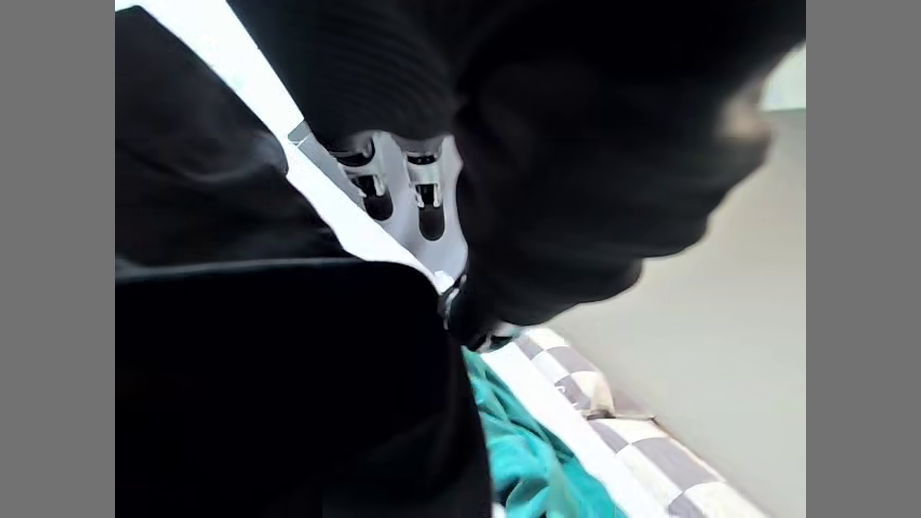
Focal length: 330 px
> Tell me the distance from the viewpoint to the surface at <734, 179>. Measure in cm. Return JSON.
{"answer_cm": 5.1}
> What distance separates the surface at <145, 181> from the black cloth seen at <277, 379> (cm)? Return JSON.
{"answer_cm": 14.6}
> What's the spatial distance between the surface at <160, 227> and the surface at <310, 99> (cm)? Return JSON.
{"answer_cm": 13.6}
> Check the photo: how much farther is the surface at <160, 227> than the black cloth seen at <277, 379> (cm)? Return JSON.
{"answer_cm": 6.9}
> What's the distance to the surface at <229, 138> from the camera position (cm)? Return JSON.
{"answer_cm": 17.7}
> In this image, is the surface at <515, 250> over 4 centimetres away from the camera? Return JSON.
{"answer": true}
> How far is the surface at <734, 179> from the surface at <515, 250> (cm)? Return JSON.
{"answer_cm": 3.9}
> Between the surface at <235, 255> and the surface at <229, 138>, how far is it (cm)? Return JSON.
{"answer_cm": 7.3}
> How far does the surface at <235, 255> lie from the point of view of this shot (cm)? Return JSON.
{"answer_cm": 15.0}
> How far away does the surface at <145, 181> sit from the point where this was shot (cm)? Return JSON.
{"answer_cm": 15.8}
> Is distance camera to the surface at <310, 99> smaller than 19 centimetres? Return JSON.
{"answer": true}
